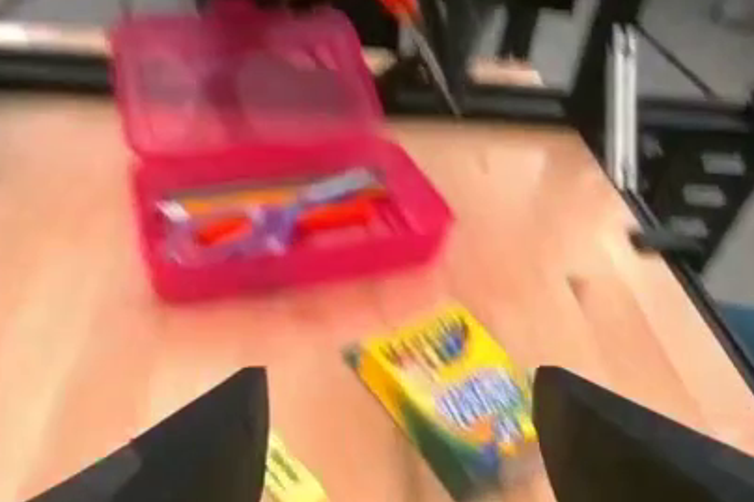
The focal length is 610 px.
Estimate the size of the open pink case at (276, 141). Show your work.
Physical size ≈ 20.7 cm
Endpoints: (133, 168), (381, 123)
Size in the image = sqrt((381 - 133)^2 + (168 - 123)^2) = 252 px
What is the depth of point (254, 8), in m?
0.531
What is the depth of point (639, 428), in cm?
7.9
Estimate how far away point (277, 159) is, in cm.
49.2
